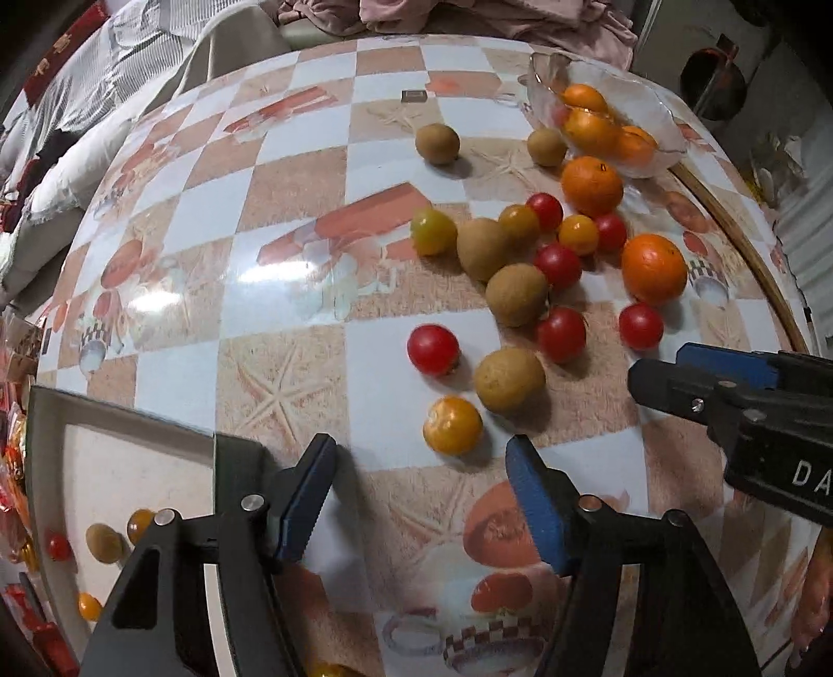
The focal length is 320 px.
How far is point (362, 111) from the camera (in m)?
0.185
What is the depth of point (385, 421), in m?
0.126
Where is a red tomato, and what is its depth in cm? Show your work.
Location: (432, 346)
Edges: (407, 345), (458, 354)
Size in pixels = sqrt((458 - 407)^2 + (354 - 345)^2) = 52 px
True size: about 1.9 cm
Depth = focal length * true size / size in pixels = 320 * 1.9 / 52 = 11.7 cm
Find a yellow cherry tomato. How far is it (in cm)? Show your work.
Location: (452, 428)
Edges: (443, 453), (463, 399)
Size in pixels = sqrt((463 - 443)^2 + (453 - 399)^2) = 58 px
True size: about 2.1 cm
Depth = focal length * true size / size in pixels = 320 * 2.1 / 58 = 11.6 cm
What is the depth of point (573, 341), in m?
0.118
